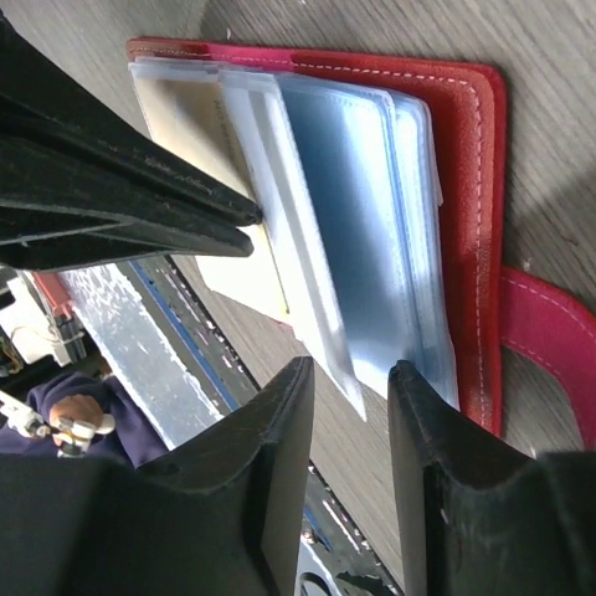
Input: Is the card holder seen at <474, 211> located at the right of the gripper, in this picture? Answer in JSON.
Output: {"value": true}
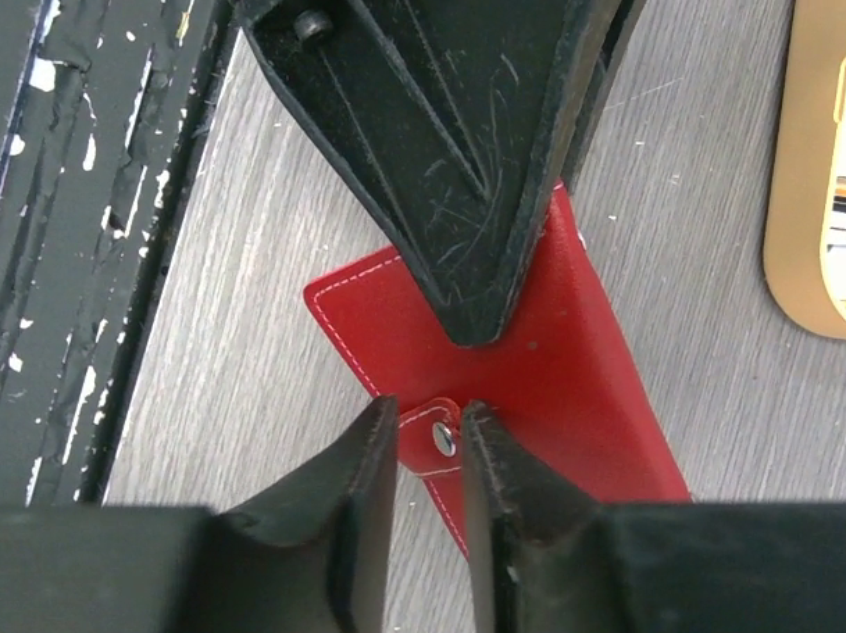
Input: Is the tan dish seen at <802, 236> located at the right of the gripper, in this picture? Answer in JSON.
Output: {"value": true}
